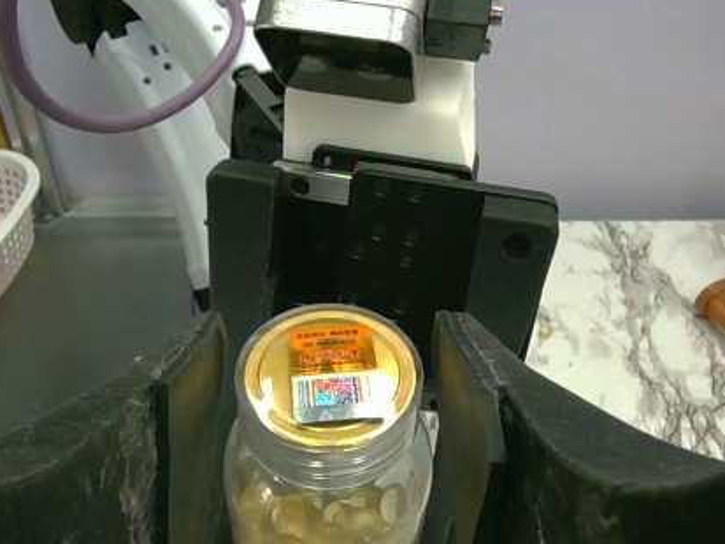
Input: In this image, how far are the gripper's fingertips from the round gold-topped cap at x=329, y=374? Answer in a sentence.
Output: The round gold-topped cap at x=329, y=374 is located 1.2 cm from the end effector's fingertips.
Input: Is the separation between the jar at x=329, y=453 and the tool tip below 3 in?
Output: yes
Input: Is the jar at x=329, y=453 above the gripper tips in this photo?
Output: No.
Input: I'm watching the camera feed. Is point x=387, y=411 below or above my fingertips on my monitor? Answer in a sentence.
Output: In the picture, point x=387, y=411 is below the fingertips.
